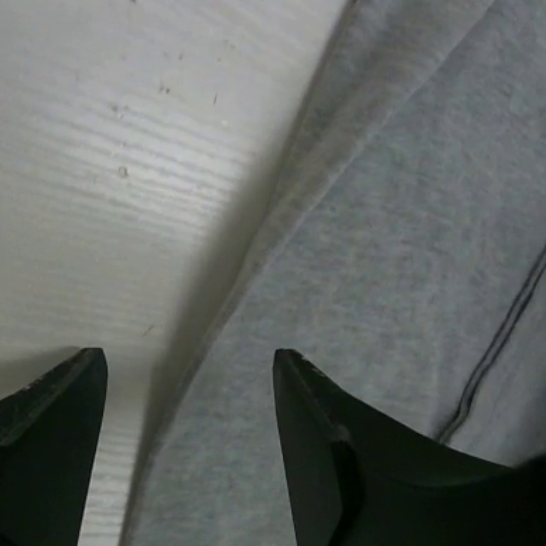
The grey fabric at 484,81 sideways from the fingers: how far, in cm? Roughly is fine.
Right by 11 centimeters
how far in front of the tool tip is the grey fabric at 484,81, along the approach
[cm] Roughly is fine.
Approximately 12 centimeters
